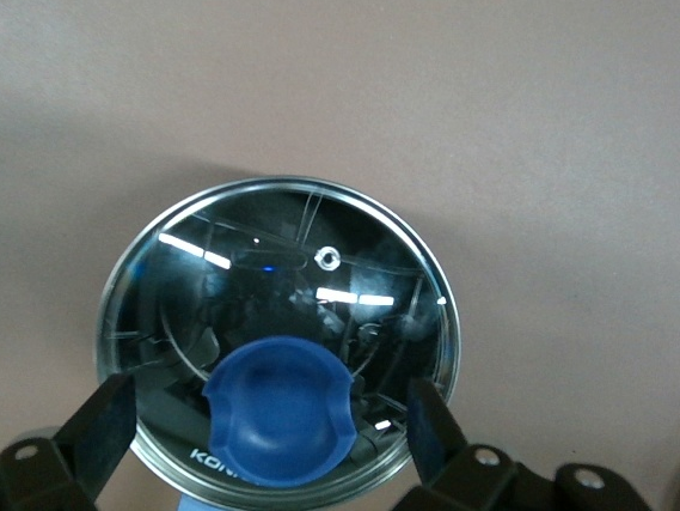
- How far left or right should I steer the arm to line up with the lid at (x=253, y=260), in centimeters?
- 1.4cm left
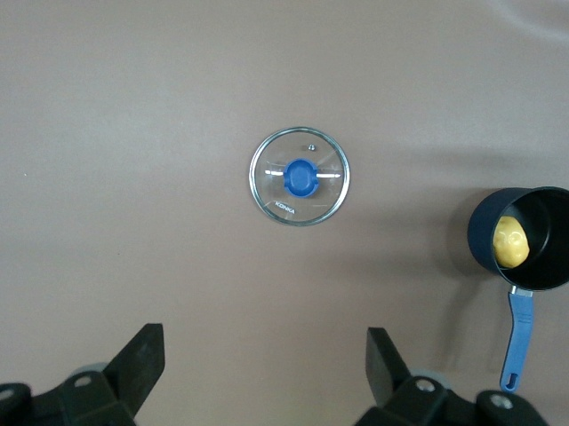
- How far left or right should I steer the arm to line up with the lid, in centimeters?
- 2.8cm right
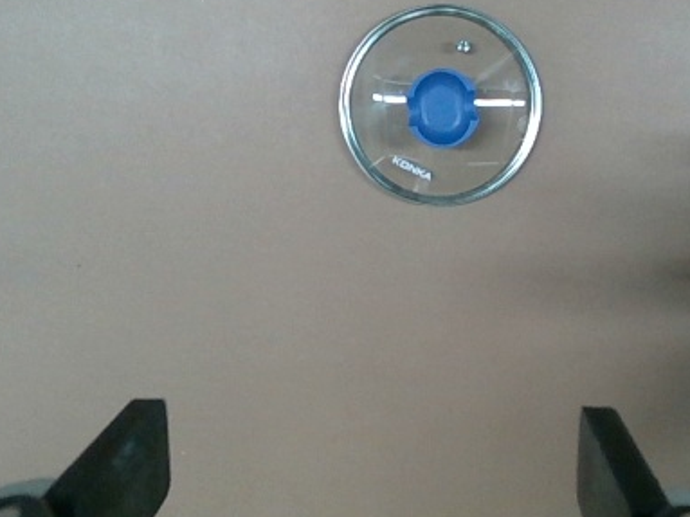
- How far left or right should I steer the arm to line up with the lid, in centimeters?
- 2.6cm right
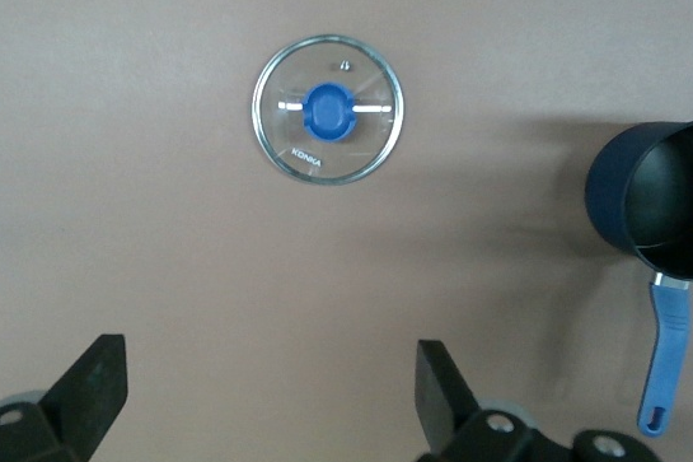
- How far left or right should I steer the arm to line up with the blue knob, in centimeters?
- 3.7cm right
